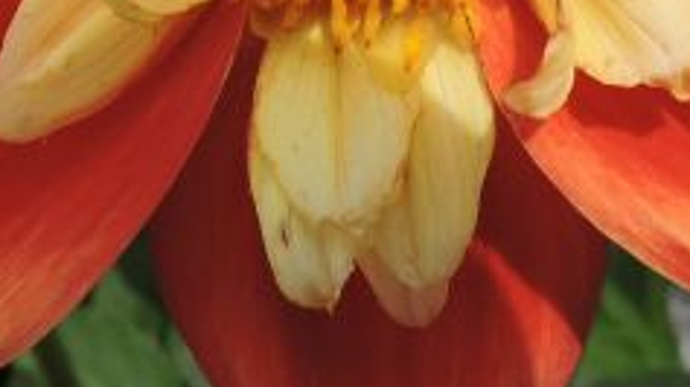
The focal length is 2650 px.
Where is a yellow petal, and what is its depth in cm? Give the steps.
Location: (435, 187)
Edge pixels: (403, 321), (467, 42)
Size in the image = √((467 − 403)² + (321 − 42)²) = 286 px
True size ≈ 1.4 cm
Distance = focal length × true size / size in the image = 2650 × 1.4 / 286 = 13.0 cm
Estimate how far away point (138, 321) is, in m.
0.191
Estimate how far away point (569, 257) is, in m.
0.133
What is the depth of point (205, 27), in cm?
13.6
